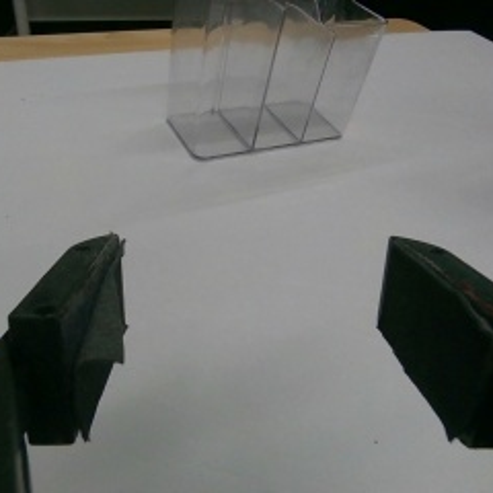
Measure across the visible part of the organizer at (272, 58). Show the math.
Actual size ≈ 13.2 cm
Edge pixels: (171, 79), (364, 79)
Apparent size = 364 − 171 = 193 px
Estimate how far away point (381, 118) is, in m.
0.378
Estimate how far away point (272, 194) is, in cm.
28.4
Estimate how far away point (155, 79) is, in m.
0.373
